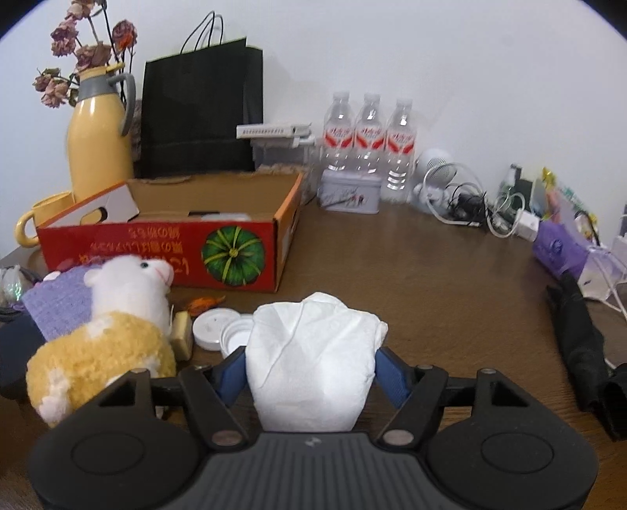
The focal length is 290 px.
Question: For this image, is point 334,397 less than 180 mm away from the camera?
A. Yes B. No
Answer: A

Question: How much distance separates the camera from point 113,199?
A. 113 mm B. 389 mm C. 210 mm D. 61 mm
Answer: B

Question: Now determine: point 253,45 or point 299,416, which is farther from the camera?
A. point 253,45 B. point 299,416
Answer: A

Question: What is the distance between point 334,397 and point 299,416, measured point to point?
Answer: 16 mm

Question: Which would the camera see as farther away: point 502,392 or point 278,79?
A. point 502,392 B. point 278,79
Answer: B

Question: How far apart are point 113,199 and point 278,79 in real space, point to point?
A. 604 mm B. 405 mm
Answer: B

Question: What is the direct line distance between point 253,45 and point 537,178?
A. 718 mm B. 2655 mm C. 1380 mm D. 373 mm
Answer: A

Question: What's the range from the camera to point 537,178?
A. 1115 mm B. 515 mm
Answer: B

